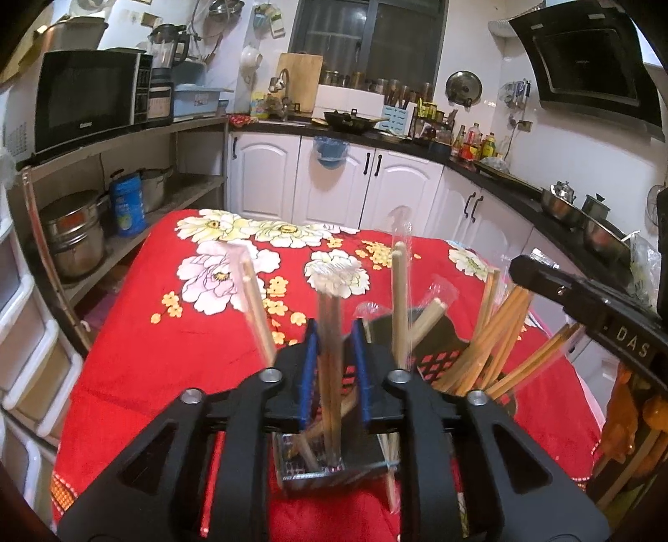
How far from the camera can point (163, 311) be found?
0.29m

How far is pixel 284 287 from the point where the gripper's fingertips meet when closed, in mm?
252

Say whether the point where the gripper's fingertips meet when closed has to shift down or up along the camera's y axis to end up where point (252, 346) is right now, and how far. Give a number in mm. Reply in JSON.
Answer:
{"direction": "down", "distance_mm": 60}

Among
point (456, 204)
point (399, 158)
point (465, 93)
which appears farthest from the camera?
point (465, 93)

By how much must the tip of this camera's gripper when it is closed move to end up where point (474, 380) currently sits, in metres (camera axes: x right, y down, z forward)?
(0.116, 0.059, 0.043)

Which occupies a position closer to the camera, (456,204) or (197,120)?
(197,120)

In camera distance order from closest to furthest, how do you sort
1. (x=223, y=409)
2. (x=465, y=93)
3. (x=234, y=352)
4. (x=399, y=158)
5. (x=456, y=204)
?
(x=223, y=409) → (x=234, y=352) → (x=456, y=204) → (x=399, y=158) → (x=465, y=93)

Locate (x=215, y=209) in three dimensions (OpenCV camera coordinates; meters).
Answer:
(-0.711, -0.346, 1.417)

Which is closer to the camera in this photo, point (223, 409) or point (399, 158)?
point (223, 409)

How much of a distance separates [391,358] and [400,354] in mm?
47

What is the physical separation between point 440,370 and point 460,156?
5.488ft

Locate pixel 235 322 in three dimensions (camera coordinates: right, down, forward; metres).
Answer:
(-0.125, 0.072, 0.309)

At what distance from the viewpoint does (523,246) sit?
2.158ft

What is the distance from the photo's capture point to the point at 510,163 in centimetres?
134.4

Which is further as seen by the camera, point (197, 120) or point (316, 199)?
point (316, 199)

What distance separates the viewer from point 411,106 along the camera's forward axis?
155.6 centimetres

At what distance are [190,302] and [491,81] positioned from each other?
2270 millimetres

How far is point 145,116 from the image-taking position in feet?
1.91

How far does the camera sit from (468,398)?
0.205 feet

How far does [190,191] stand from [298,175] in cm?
59.4

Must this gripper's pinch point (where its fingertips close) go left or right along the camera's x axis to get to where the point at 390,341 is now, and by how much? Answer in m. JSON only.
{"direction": "right", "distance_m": 0.035}

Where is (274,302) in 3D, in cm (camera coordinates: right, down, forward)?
(-8.0, 5.0, 34.6)

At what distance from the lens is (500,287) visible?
17.1 cm

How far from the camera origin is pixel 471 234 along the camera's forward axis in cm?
99.7

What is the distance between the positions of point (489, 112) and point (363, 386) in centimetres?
220.3

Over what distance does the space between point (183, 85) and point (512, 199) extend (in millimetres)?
1396

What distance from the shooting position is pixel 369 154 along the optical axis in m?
1.29
